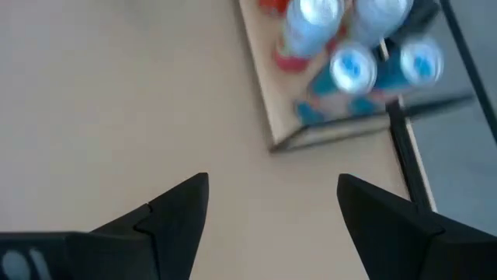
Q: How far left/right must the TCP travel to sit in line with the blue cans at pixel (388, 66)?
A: right: 0.147 m
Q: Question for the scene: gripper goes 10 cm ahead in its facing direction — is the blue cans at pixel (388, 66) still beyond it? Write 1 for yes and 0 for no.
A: 1
